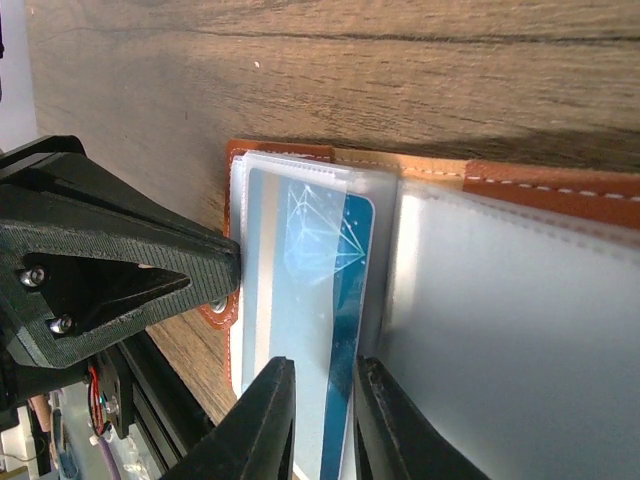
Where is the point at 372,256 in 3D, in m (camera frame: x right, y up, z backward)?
(0.012, -0.004, -0.089)

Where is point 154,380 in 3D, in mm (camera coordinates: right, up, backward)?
(-114, -98, -271)

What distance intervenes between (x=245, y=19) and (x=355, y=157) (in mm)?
69

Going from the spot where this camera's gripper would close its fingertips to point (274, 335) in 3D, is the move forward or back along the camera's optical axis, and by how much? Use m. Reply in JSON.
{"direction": "forward", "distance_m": 0.024}

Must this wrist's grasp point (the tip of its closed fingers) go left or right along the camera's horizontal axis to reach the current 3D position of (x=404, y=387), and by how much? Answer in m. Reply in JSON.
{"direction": "right", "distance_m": 0.020}

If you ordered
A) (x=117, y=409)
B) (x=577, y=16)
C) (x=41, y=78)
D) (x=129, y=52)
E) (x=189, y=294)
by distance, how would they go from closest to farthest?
(x=577, y=16), (x=189, y=294), (x=129, y=52), (x=117, y=409), (x=41, y=78)

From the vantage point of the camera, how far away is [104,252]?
0.396 ft

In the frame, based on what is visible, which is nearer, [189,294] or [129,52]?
[189,294]

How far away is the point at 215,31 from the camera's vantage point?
14.7 centimetres

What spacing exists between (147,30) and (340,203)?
0.552 feet

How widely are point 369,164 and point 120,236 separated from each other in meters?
0.079

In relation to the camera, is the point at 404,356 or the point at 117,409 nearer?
the point at 404,356

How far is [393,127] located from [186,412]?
22.1 cm

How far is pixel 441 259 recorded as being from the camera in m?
0.084

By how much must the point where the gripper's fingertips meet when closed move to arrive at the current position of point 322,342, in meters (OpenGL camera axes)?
(0.000, 0.008, -0.005)

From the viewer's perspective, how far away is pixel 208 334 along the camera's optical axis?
0.188 metres

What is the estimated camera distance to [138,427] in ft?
1.000

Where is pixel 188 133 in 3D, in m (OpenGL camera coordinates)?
(-0.058, 0.048, -0.174)

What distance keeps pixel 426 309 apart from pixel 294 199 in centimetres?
4.3

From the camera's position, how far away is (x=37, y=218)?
114 mm

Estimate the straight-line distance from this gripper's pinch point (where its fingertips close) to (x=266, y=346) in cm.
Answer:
3.4

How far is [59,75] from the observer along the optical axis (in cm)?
35.3

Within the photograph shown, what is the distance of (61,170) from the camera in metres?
0.136

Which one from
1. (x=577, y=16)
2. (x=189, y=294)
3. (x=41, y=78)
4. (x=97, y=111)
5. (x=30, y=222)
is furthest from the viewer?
(x=41, y=78)

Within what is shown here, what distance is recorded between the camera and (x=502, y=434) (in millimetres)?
79

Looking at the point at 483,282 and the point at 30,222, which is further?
the point at 30,222
